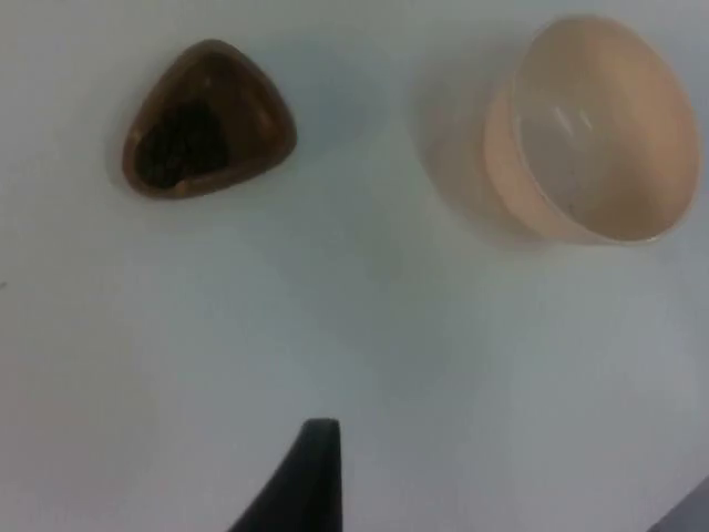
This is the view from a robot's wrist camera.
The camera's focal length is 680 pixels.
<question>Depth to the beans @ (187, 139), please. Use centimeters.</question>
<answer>36.0 cm.</answer>
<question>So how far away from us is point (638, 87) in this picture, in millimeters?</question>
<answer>450 mm.</answer>
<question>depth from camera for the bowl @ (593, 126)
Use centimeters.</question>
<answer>48.1 cm.</answer>
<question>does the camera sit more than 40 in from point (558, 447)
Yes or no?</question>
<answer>No.</answer>
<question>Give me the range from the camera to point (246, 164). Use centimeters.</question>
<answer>36.9 cm.</answer>
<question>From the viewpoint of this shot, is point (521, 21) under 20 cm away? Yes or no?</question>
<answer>No.</answer>
